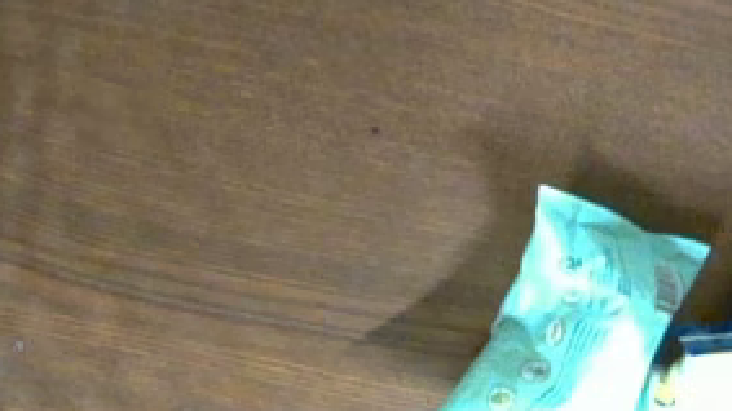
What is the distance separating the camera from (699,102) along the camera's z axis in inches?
15.50

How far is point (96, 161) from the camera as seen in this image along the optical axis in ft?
1.201

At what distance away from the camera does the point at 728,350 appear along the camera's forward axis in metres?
0.312

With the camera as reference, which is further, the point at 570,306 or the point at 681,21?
the point at 681,21

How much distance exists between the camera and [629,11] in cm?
38.8

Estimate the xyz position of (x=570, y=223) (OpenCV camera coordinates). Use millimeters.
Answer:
(84, 7, 354)

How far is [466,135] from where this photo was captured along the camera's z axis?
1.257ft

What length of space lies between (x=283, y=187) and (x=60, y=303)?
110 millimetres

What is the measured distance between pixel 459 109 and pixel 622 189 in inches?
3.30

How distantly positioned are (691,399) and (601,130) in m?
0.128

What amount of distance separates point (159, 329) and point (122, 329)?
16 millimetres

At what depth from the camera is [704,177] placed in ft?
1.298

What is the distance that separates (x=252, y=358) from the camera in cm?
37.8

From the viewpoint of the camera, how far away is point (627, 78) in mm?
390

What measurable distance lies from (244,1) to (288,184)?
3.34 inches

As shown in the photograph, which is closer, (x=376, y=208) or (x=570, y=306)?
(x=570, y=306)

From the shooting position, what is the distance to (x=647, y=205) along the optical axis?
0.393 m

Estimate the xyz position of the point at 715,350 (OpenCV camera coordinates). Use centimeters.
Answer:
(12.4, 5.1, 31.2)

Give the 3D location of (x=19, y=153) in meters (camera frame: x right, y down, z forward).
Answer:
(-0.153, -0.023, 0.362)
